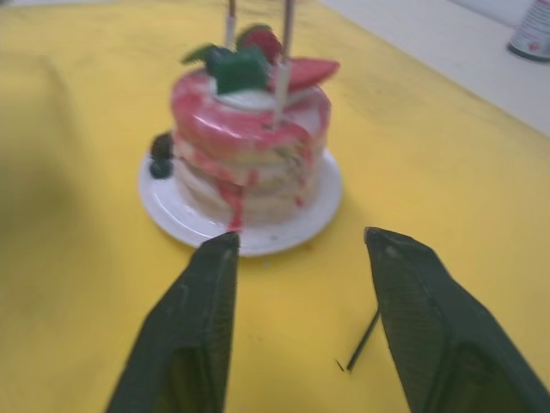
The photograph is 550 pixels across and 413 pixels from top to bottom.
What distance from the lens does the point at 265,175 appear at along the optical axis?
15.3 centimetres

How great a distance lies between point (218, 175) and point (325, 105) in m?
0.062

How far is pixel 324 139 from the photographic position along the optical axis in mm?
170

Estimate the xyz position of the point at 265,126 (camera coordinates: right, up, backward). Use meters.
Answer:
(-0.004, 0.033, -0.145)

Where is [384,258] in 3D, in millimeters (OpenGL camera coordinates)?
(28, -14, -85)

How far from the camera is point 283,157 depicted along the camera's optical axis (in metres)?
0.149

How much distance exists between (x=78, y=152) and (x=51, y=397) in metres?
0.149

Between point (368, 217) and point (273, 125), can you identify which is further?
point (368, 217)

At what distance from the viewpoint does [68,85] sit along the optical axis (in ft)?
0.914

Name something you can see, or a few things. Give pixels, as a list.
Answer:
- match (361, 340)

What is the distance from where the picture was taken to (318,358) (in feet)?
0.456

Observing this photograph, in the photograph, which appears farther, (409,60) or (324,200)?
(409,60)

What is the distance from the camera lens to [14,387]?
5.00 inches

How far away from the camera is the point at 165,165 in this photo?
0.634ft

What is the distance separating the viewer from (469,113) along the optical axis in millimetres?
316

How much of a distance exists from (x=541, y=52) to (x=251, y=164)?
1.663 feet

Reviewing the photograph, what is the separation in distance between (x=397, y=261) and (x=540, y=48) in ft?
1.758
